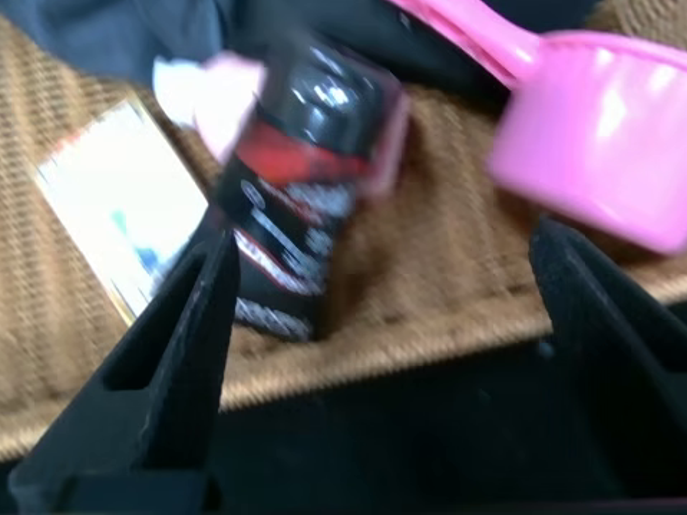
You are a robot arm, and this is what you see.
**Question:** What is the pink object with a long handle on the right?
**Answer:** A scoop or measuring cup

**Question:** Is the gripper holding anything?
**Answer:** No, its fingers are open with nothing gripped between them.

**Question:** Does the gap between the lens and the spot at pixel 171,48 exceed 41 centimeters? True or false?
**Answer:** False

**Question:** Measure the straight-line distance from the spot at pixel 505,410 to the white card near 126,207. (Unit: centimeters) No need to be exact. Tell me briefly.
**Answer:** Best guess: 21 centimeters.

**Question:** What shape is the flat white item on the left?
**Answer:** Rectangular

